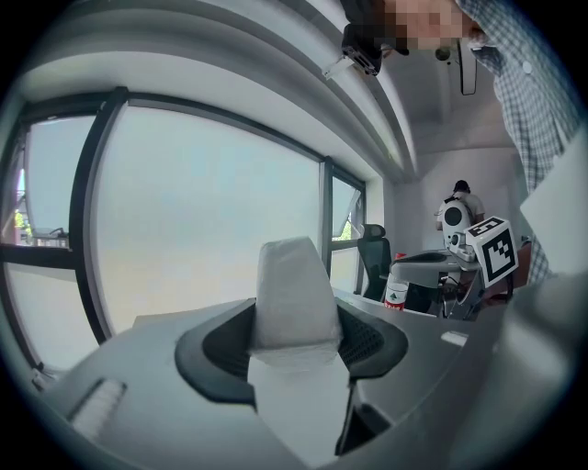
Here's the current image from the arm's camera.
| viewer distance to the spot at pixel [341, 272] (centimeters) | 167.5 |
| the spot at pixel [416, 296] distance from lens (centimeters) | 98.0 |
| the spot at pixel [395, 218] to the spot at pixel [241, 199] straight line (centimeters) | 277.6 |
| depth at the spot at pixel [321, 312] (centimeters) | 9.2 |
